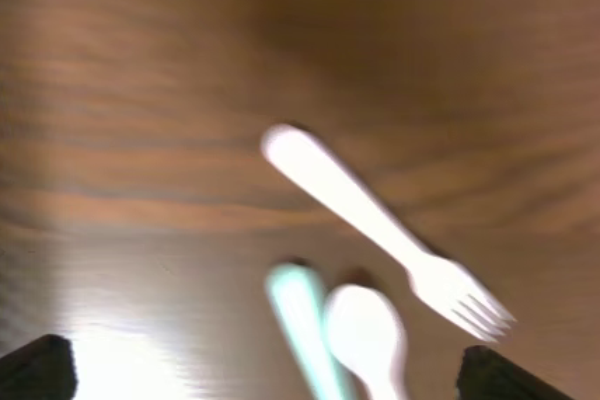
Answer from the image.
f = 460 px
If you number the objects in this photo along a horizontal line so that the mint green fork at pixel [296, 291] gets a smaller number than the white fork at pixel [445, 287], do you start counting from the left or right?

Left

If the camera rolled a half turn around its lens axis, which side of the image would the white fork at pixel [445, 287] be on, right or left?

Left

